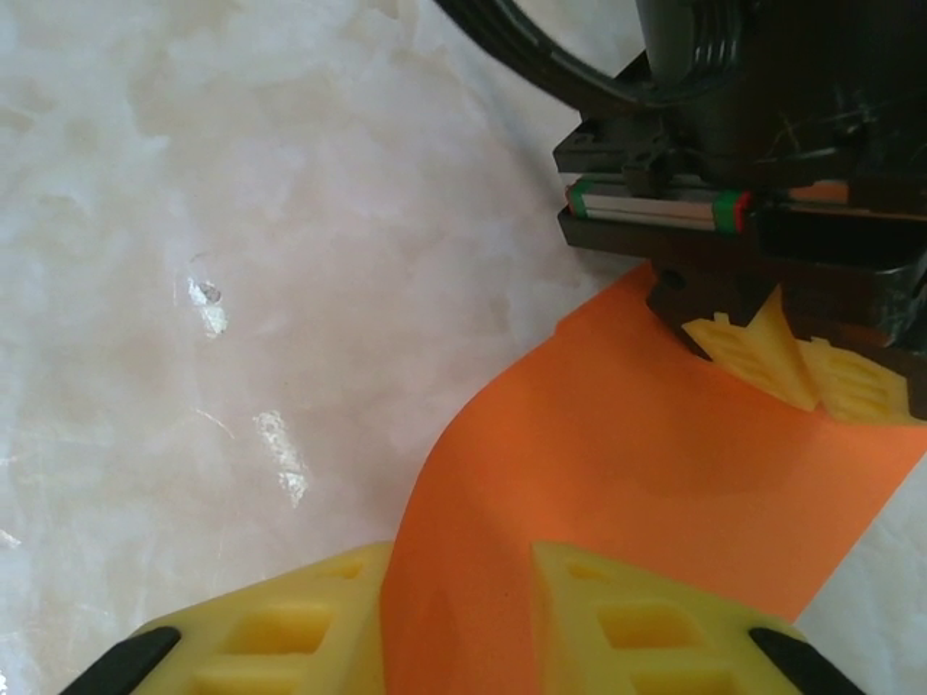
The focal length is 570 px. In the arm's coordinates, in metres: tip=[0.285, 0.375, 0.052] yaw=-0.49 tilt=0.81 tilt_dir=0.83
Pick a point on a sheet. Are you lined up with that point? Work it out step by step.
Sheet: at (638, 464)
Where the gripper would land, going straight down: (421, 562)
Offset right in the image ~ 0.056 m
Offset up in the image ~ 0.024 m
Image right, in the arm's axes = (cos(yaw), sin(yaw)) = (cos(-0.49), sin(-0.49)) = (0.882, -0.471)
Image up, in the arm's axes = (-sin(yaw), cos(yaw)) = (0.471, 0.882)
Move = offset right * image right + offset up * image up = 0.056 * (0.882, -0.471) + 0.024 * (0.471, 0.882) = (0.061, -0.005) m
Goal = tip + move = (0.285, 0.375) + (0.061, -0.005) = (0.346, 0.370) m
Distance to move = sqrt(0.061**2 + (-0.005)**2) = 0.061 m
Lined up (within 0.02 m)? 0.061 >= 0.02, so no
